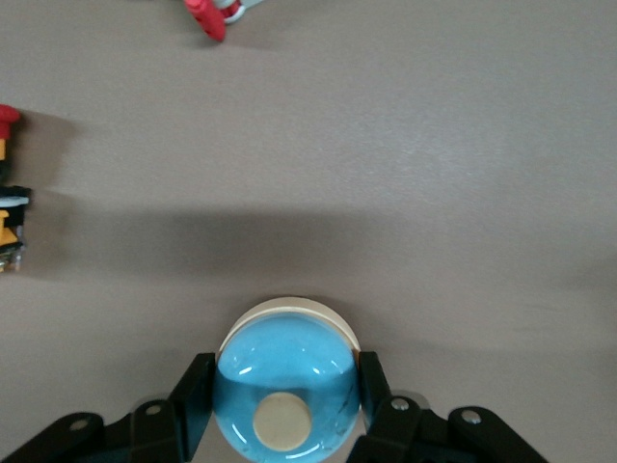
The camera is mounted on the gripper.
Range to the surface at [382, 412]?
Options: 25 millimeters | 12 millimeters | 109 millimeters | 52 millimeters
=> 109 millimeters
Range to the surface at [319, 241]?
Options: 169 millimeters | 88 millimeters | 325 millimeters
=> 169 millimeters
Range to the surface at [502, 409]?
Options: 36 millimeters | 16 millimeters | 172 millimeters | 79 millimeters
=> 172 millimeters
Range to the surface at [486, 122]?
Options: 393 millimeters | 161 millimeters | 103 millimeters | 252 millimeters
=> 161 millimeters
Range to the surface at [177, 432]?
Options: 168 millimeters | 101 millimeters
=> 101 millimeters
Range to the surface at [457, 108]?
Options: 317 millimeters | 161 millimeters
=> 161 millimeters
